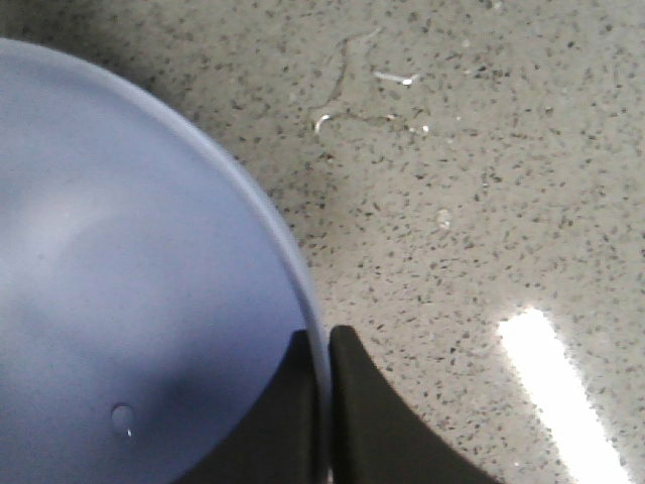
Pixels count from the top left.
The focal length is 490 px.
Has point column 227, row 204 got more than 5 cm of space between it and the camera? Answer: yes
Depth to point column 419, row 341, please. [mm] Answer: 191 mm
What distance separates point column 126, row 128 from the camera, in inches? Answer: 5 in
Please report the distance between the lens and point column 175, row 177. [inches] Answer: 5 in
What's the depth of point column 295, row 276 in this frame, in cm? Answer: 12 cm
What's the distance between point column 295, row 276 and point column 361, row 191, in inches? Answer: 3 in
